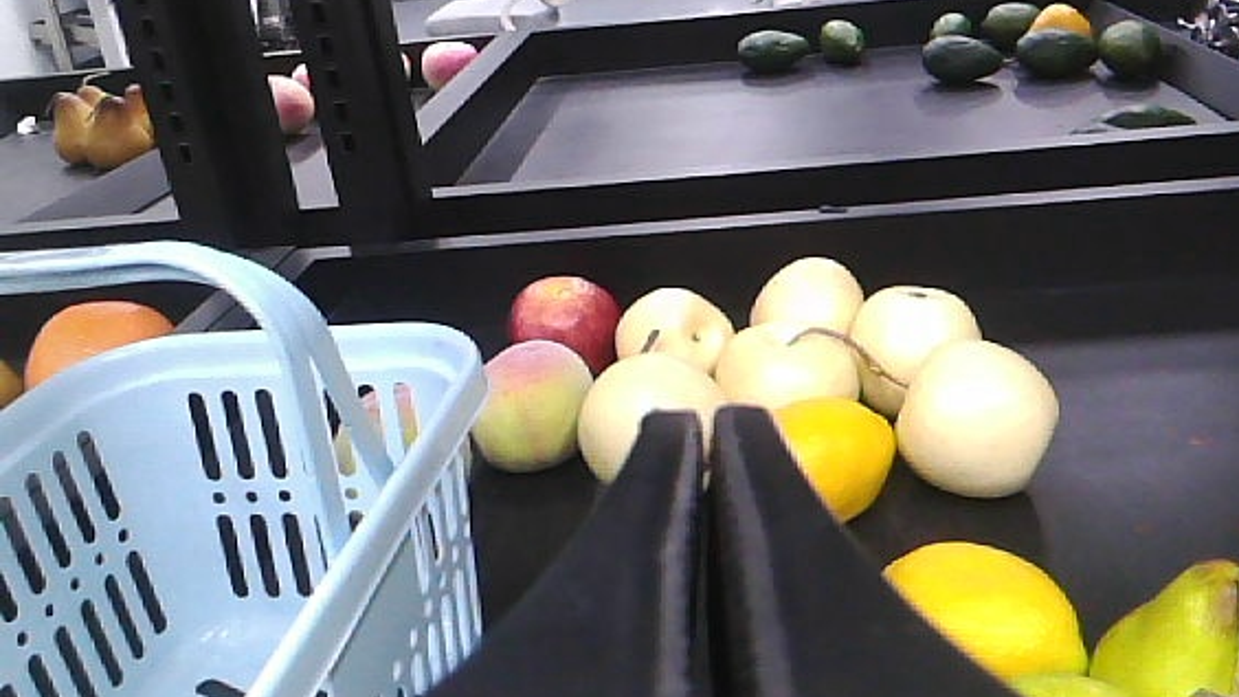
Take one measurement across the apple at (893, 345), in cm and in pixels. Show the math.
True size ≈ 7.7 cm
Edges: (859, 376), (951, 293)
Size in the image = sqrt((951 - 859)^2 + (376 - 293)^2) = 124 px
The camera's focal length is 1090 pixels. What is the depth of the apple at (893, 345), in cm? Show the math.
Distance from the camera = focal length * true size / size in the image = 1090 * 7.7 / 124 = 67.7 cm
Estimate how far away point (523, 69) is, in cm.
151.3
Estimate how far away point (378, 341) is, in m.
0.489
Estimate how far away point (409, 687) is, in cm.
41.0
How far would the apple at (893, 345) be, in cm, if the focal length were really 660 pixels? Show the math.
Distance from the camera = focal length * true size / size in the image = 660 * 7.7 / 124 = 41.0 cm
